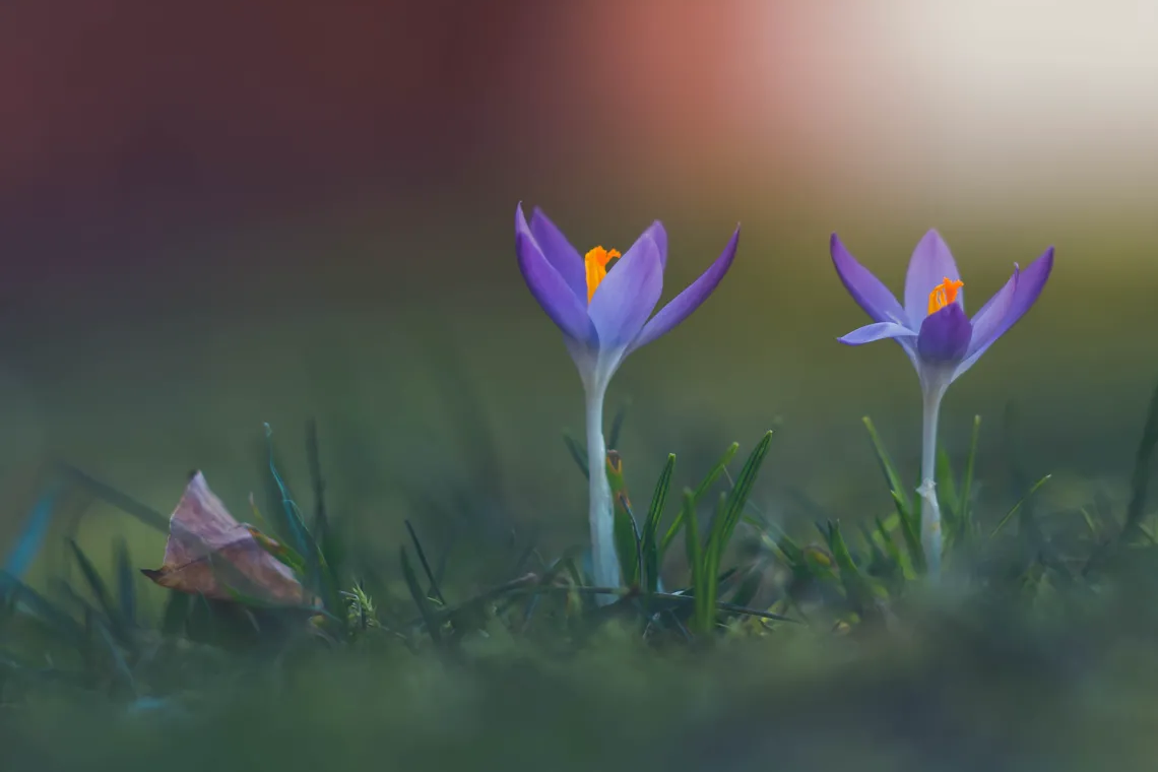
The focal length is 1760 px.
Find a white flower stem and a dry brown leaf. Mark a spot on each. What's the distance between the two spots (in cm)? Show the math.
White flower stem: pixel (601, 498), depth ≈ 40.2 cm
Dry brown leaf: pixel (220, 553), depth ≈ 41.2 cm
Gap across the image ≈ 9.1 cm
Depth gap = 41.2 − 40.2 = 1.0 cm
Distance = √(gap across the image² + depth gap²) = √(9.1² + 1.0²) = 9.2 cm
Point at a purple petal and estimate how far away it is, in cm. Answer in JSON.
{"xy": [550, 285], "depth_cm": 39.9}
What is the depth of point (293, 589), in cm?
42.1
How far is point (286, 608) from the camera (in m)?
0.406
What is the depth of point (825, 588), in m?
0.412
